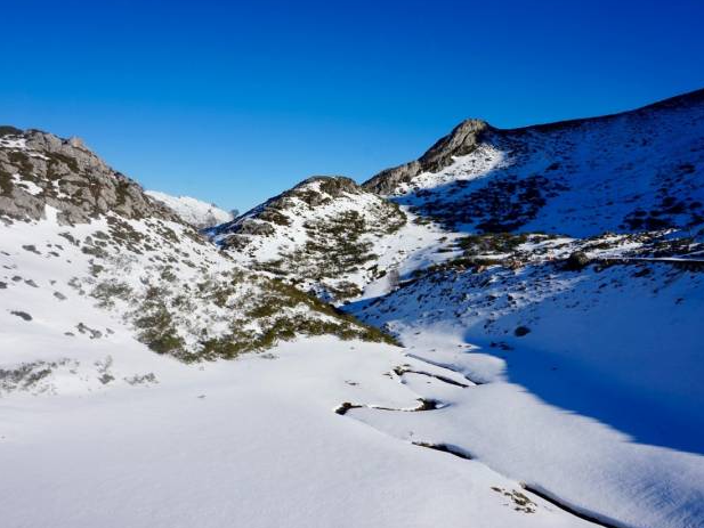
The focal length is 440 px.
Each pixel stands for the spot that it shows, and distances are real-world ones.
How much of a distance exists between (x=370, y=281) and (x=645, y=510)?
150 ft

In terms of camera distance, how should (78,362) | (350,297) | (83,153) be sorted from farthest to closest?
(350,297) → (83,153) → (78,362)

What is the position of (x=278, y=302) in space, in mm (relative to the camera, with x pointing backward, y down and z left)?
(-29215, 2575, 4803)

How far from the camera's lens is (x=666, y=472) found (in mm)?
12752

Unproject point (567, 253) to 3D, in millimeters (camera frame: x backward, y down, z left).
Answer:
(-44787, -1065, -22620)

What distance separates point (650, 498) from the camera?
11.7m

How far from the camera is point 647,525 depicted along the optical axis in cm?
1081

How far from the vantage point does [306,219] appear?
255ft

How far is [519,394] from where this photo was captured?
2065cm

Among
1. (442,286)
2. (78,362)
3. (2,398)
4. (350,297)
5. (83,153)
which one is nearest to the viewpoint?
(2,398)

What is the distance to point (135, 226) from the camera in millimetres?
29613

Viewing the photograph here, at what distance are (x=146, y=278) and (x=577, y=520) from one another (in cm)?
2288

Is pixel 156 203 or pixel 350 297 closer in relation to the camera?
pixel 156 203

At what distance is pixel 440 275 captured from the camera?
152 feet

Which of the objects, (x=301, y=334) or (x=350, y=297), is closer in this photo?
(x=301, y=334)

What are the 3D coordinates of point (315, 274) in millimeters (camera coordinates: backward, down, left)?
(-58532, 1378, 4799)

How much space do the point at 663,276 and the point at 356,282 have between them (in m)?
34.8

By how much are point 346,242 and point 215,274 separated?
4271 cm

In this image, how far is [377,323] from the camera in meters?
40.9

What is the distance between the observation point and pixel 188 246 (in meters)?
31.9

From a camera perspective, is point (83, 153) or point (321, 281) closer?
point (83, 153)

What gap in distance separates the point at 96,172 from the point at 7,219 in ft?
31.0

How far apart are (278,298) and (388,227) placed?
5110 cm
